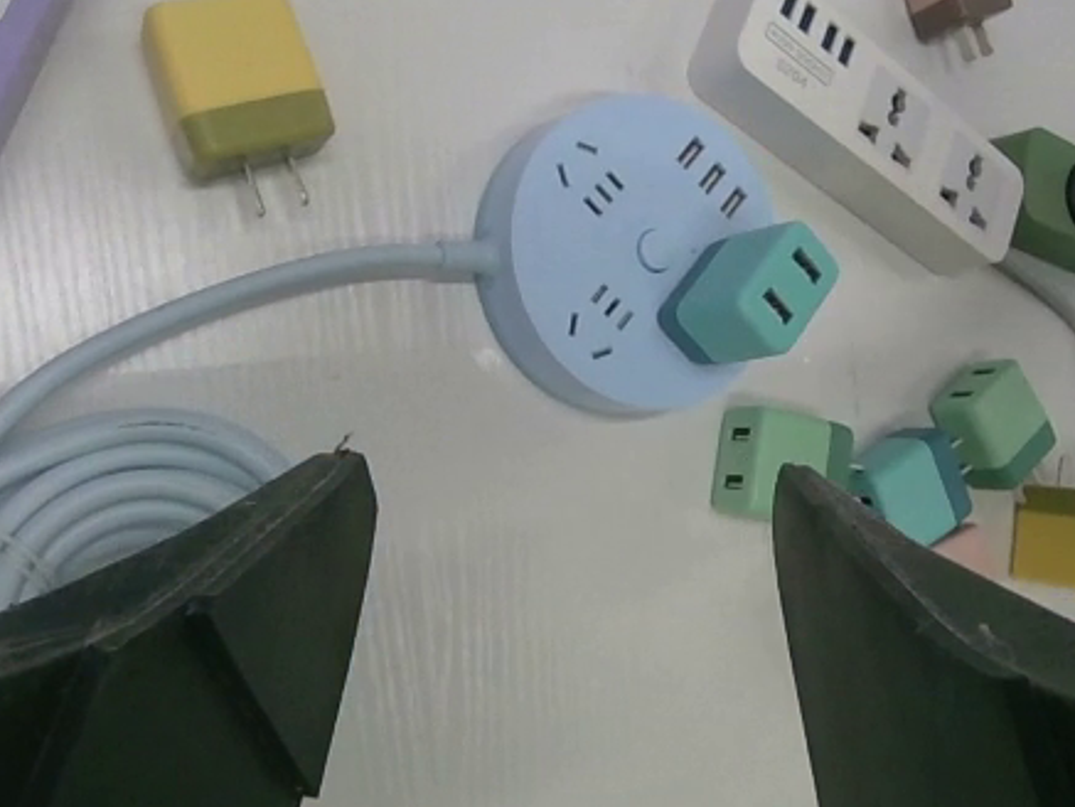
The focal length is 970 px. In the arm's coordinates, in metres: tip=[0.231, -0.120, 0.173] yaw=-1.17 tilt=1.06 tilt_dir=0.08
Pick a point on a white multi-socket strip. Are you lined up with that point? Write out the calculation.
White multi-socket strip: pixel (783, 65)
Going straight down, the gripper lands at: (324, 462)
Gap right in the picture: about 0.154 m
Gap up in the picture: about 0.146 m
Picture right, in the arm's axes = (cos(yaw), sin(yaw)) = (cos(-1.17), sin(-1.17)) = (0.390, -0.921)
Picture up, in the arm's axes = (-sin(yaw), cos(yaw)) = (0.921, 0.390)
Move = gap right * picture right + gap up * picture up = 0.154 * (0.390, -0.921) + 0.146 * (0.921, 0.390) = (0.195, -0.085) m
Goal = tip + move = (0.231, -0.120) + (0.195, -0.085) = (0.426, -0.205) m
Distance to move = sqrt(0.195^2 + (-0.085)^2) = 0.213 m
Lined up (within 0.02 m)? 0.213 >= 0.02, so no
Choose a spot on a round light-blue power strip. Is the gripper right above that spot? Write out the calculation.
Round light-blue power strip: pixel (608, 200)
Going straight down, the gripper lands at: (324, 462)
Gap right in the picture: about 0.082 m
Gap up in the picture: about 0.086 m
Picture right, in the arm's axes = (cos(yaw), sin(yaw)) = (cos(-1.17), sin(-1.17)) = (0.390, -0.921)
Picture up, in the arm's axes = (-sin(yaw), cos(yaw)) = (0.921, 0.390)
Move = gap right * picture right + gap up * picture up = 0.082 * (0.390, -0.921) + 0.086 * (0.921, 0.390) = (0.111, -0.042) m
Goal = tip + move = (0.231, -0.120) + (0.111, -0.042) = (0.342, -0.162) m
Distance to move = sqrt(0.111^2 + (-0.042)^2) = 0.119 m
Lined up (within 0.02 m)? 0.119 >= 0.02, so no
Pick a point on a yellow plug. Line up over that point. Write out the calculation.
Yellow plug: pixel (1068, 544)
Going straight down, the gripper lands at: (324, 462)
Gap right in the picture: about 0.318 m
Gap up in the picture: about -0.035 m
Picture right, in the arm's axes = (cos(yaw), sin(yaw)) = (cos(-1.17), sin(-1.17)) = (0.390, -0.921)
Picture up, in the arm's axes = (-sin(yaw), cos(yaw)) = (0.921, 0.390)
Move = gap right * picture right + gap up * picture up = 0.318 * (0.390, -0.921) + (-0.035) * (0.921, 0.390) = (0.092, -0.307) m
Goal = tip + move = (0.231, -0.120) + (0.092, -0.307) = (0.323, -0.427) m
Distance to move = sqrt(0.092^2 + (-0.307)^2) = 0.320 m
Lined up before the move (within 0.02 m)? 0.320 >= 0.02, so no
